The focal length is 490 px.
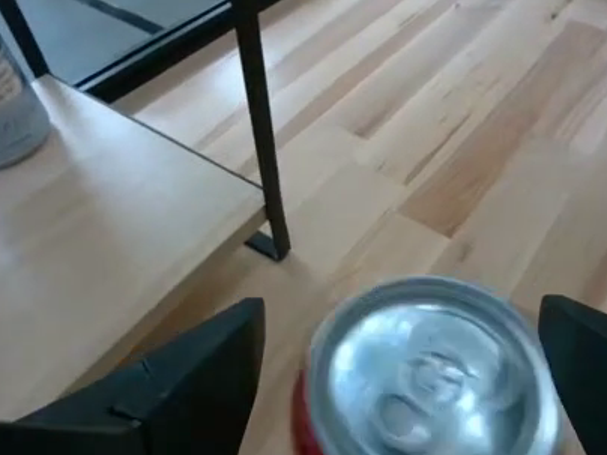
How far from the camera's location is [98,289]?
22.5 centimetres

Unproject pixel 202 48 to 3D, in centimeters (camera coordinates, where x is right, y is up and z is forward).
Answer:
(-8.6, 15.4, 43.4)

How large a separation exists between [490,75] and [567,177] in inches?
4.72

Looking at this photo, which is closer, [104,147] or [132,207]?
[132,207]

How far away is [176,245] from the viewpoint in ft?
0.775

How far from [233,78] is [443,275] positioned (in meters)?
0.242

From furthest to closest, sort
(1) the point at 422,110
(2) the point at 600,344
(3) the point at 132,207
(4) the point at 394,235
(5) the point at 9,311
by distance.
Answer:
(1) the point at 422,110, (4) the point at 394,235, (3) the point at 132,207, (5) the point at 9,311, (2) the point at 600,344

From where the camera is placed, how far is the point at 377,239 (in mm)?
283

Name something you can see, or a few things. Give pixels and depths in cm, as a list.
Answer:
- shelf (45, 247): 24.3 cm

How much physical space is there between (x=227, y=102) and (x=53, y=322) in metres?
0.219

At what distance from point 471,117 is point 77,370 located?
0.290 metres

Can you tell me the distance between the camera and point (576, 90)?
0.356m

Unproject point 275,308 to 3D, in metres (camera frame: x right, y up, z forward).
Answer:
(-0.014, -0.043, 0.261)

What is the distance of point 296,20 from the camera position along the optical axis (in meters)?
0.454

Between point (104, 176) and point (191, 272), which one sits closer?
point (191, 272)

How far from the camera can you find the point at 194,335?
0.283ft

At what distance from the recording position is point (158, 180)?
265 millimetres

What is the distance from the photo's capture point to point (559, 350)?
9.2 cm
